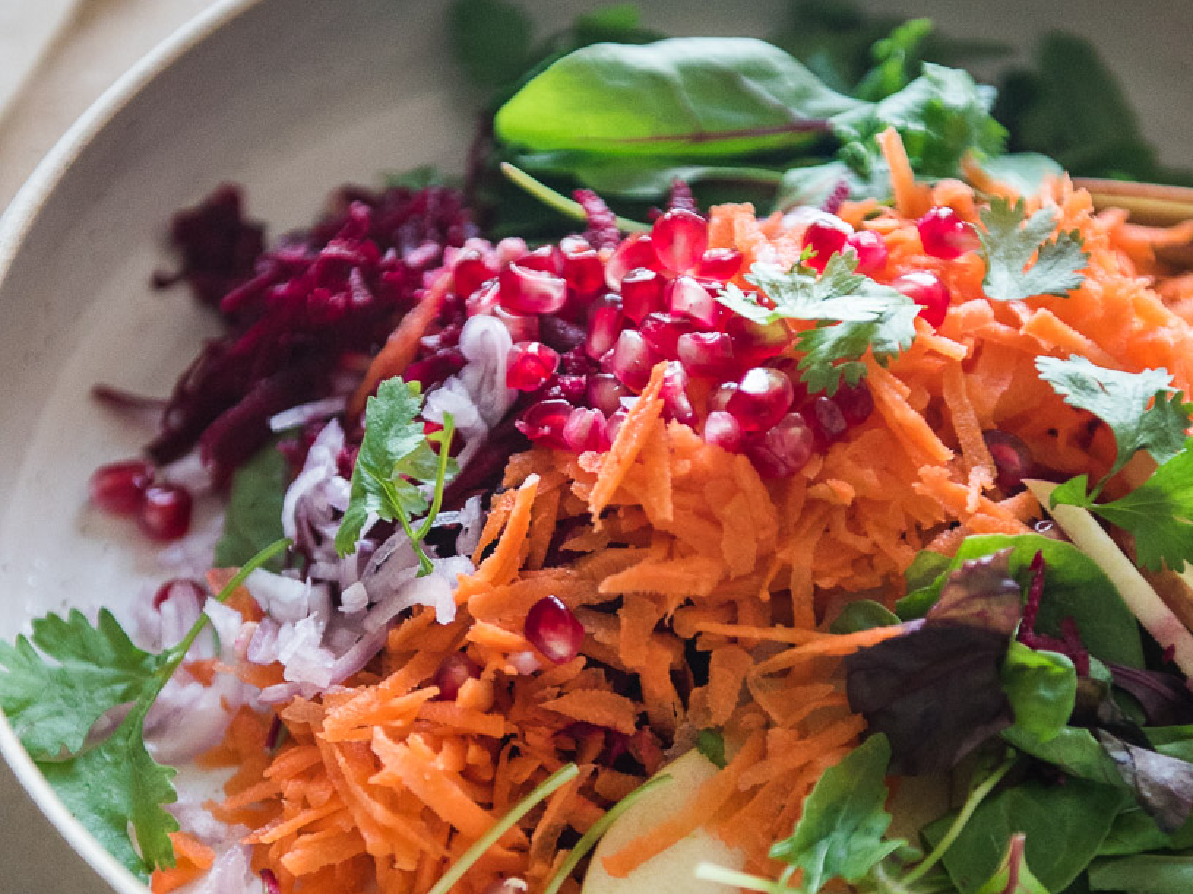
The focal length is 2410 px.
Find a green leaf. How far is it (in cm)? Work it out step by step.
Position in the image: (673, 100)
Edge pixels: (499, 111), (850, 100)
Size in the image = sqrt((850 - 499)^2 + (111 - 100)^2) = 351 px
Actual size: about 7.1 cm
Depth = focal length * actual size / size in the image = 2410 * 7.1 / 351 = 48.7 cm
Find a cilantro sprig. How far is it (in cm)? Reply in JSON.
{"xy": [1180, 474], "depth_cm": 40.6}
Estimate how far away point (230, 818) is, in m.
0.42
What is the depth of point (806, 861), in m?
0.38
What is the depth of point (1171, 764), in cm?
39.6
